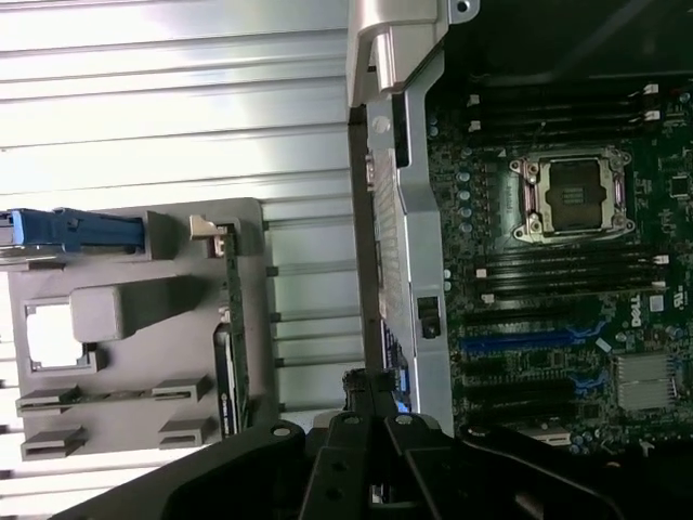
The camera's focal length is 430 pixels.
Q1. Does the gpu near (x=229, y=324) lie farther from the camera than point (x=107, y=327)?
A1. Yes.

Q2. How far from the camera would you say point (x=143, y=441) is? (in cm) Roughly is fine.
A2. 36 cm.

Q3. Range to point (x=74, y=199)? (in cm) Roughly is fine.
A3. The camera is 37 cm from point (x=74, y=199).

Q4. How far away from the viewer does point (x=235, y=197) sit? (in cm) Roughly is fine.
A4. Estimated at 36 cm.

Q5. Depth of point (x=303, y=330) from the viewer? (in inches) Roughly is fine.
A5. Approximately 15 in.

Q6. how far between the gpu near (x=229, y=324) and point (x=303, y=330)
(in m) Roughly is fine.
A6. About 0.09 m.

